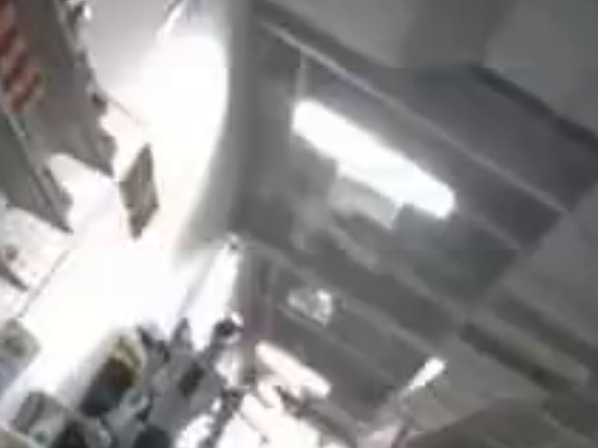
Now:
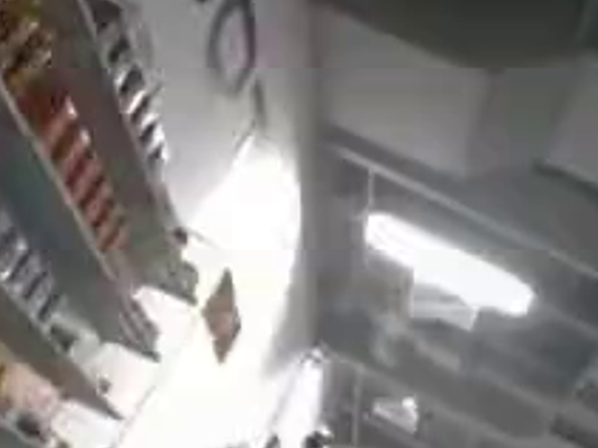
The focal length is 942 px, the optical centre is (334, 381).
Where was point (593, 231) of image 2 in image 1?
[521, 139]
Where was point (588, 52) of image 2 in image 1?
out of view
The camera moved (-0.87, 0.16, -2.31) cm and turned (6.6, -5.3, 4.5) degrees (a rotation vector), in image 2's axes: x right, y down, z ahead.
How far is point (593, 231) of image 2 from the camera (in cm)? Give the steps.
Match in image 1: (521, 139)
Lens distortion: small
Corrected for the turn = (521, 139) rotated by (-6.6, 5.3, -4.5) degrees = (592, 231)
Parallax in x = 592 - 593 = -1 px, too small to triangulate
Depth by eye ≈ 619.0 cm
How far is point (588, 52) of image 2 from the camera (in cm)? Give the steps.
Match in image 1: out of view, so can't triangulate
Depth by eye ≈ 466.3 cm
